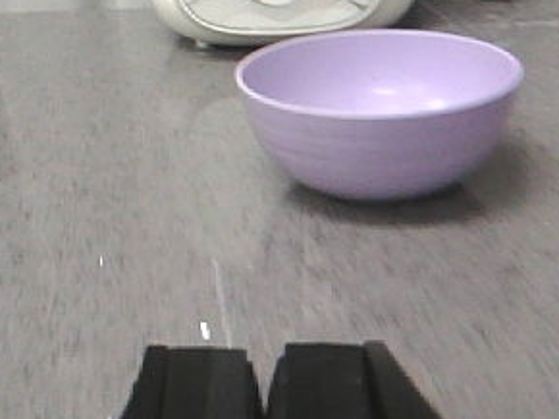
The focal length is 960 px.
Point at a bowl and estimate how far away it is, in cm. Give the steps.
Position in the image: (386, 138)
Edge pixels: (247, 114), (505, 114)
Apparent size = 505 - 247 = 258 px
Actual size ≈ 11.4 cm
Distance from the camera = focal length * actual size / apparent size = 960 * 11.4 / 258 = 42.4 cm
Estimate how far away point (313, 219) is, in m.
0.438
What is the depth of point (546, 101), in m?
0.569
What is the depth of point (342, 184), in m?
0.426
